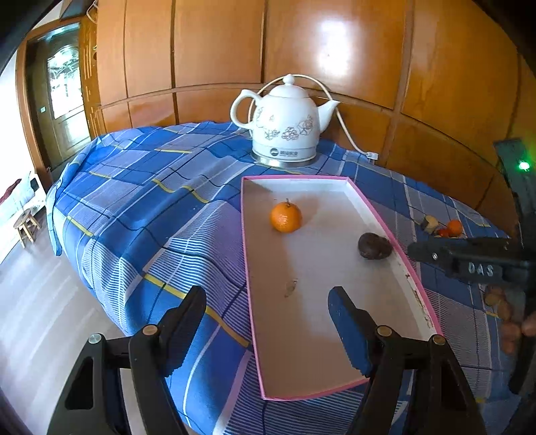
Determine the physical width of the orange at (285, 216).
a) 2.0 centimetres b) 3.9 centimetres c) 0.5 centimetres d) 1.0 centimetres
b
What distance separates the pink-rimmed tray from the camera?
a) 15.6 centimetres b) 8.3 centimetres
a
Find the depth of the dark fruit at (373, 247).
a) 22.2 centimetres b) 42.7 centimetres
a
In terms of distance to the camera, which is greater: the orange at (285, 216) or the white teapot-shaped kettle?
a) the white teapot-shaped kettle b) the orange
a
